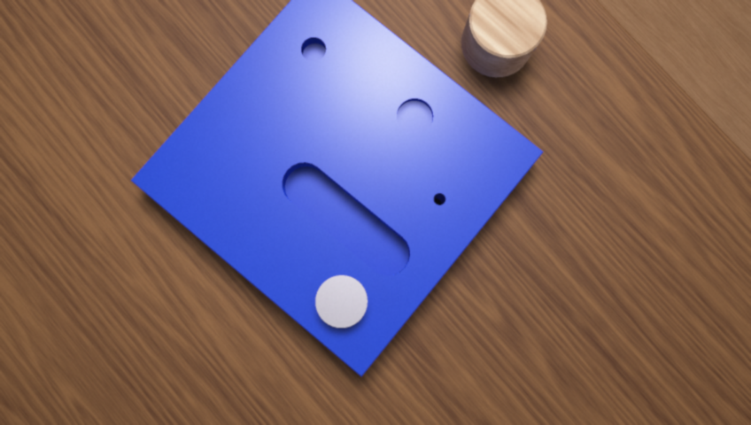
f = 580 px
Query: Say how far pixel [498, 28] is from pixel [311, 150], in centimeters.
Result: around 12.4cm
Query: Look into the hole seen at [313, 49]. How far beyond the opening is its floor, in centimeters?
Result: around 0.9cm
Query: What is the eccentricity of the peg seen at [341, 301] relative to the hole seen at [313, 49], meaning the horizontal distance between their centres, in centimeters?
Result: around 14.4cm
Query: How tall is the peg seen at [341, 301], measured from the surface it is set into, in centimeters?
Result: around 0.8cm
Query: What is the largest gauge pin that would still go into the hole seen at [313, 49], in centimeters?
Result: around 1.5cm
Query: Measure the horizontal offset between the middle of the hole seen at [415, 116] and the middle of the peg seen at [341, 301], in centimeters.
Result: around 11.2cm
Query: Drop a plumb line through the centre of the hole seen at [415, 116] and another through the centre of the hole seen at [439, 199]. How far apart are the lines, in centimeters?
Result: around 4.9cm
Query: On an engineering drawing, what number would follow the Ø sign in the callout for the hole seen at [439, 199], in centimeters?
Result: around 0.7cm
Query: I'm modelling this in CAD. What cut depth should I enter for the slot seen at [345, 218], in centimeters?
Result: around 1.2cm
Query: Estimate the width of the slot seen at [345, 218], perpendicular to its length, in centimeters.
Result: around 2.4cm
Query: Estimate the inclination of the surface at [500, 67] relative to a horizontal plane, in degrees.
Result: around 90°
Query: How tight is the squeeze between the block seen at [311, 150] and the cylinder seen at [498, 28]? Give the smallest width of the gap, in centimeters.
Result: around 2.1cm
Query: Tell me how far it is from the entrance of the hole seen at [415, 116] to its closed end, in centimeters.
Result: around 0.5cm
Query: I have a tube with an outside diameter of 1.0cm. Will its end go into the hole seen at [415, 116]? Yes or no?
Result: yes
